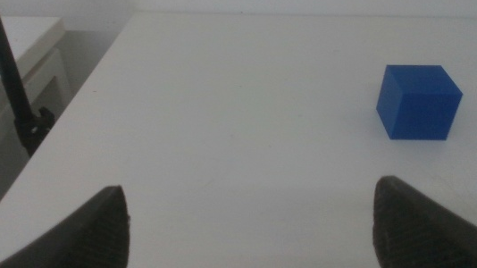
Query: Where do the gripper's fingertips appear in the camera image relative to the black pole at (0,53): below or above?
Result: Below.
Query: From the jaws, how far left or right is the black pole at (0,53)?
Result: 24.8 centimeters left.
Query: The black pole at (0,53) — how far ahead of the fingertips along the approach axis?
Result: About 30.9 centimeters.
